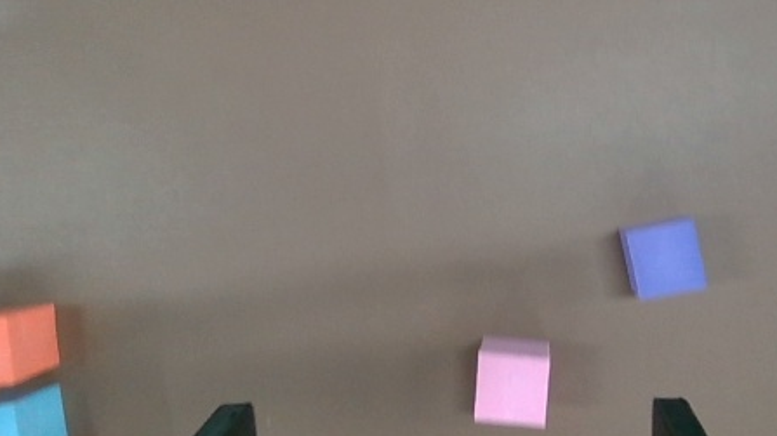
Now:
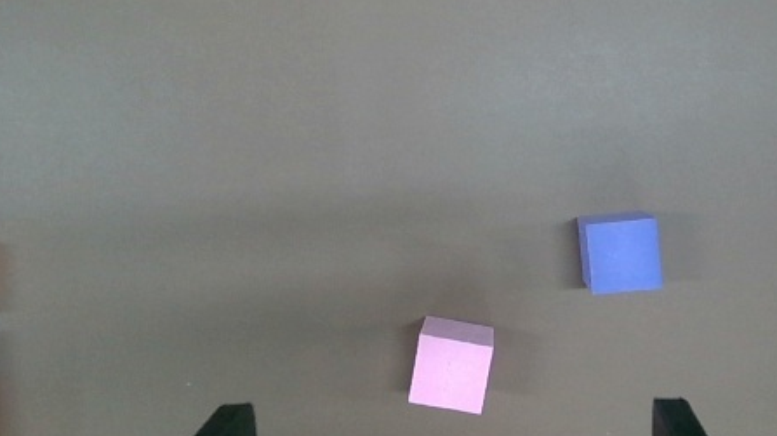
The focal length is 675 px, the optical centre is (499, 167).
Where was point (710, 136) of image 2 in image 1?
[737, 137]
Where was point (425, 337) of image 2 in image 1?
[483, 357]
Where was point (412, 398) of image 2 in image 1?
[478, 418]
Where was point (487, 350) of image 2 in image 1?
[544, 364]
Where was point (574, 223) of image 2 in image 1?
[616, 234]
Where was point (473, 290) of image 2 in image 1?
[526, 308]
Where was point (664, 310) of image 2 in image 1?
[713, 310]
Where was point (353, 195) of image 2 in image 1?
[405, 228]
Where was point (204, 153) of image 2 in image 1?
[265, 204]
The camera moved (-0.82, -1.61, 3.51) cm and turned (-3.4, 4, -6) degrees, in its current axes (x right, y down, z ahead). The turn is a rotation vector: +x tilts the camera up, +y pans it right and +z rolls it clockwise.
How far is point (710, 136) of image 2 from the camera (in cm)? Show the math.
In image 1: (737, 137)
Lens distortion: small
Without the rotation = (737, 137) rotated by (3.4, -4, 6) degrees = (690, 120)
Disparity in x = 690 − 710 = -20 px
Pixels from centre = 690 − 499 = 191 px
Depth = (focal length × move right − pixels from centre × move ahead) / disparity = (675 × (-0.82) − 191 × 3.51) / (-20) = (-553.5 − 670.41) / (-20) = -1223.91 / (-20) = 61.2 cm
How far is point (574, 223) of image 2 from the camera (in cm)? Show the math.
In image 1: (616, 234)
Lens distortion: small
Without the rotation = (616, 234) rotated by (3.4, -4, 6) degrees = (562, 203)
Disparity in y = 203 − 223 = -20 px
Pixels from centre = 203 − 167 = 36 px
Depth = (focal length × move down − pixels from centre × move ahead) / disparity = (675 × (-1.61) − 36 × 3.51) / (-20) = (-1086.75 − 126.36) / (-20) = -1213.11 / (-20) = 60.7 cm
